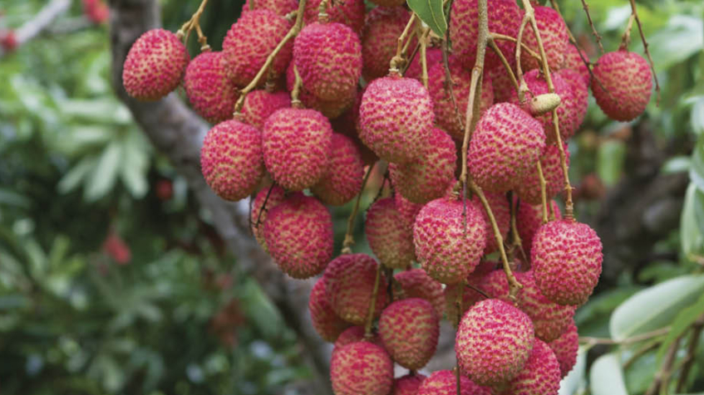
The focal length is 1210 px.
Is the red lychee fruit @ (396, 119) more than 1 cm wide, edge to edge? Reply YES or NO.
YES.
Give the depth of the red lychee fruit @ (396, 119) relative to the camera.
43.8 cm.
